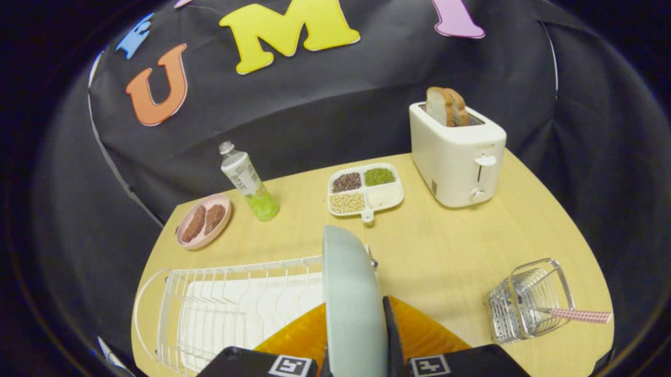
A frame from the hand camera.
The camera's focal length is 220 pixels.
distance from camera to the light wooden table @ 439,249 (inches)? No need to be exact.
About 13 in.
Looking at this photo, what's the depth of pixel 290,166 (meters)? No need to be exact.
About 0.67 m.
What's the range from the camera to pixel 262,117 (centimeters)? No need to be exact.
About 56 cm.
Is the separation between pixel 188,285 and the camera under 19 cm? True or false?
False.
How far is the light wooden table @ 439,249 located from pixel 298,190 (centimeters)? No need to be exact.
About 40 cm.
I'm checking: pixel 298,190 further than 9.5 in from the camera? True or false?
True.
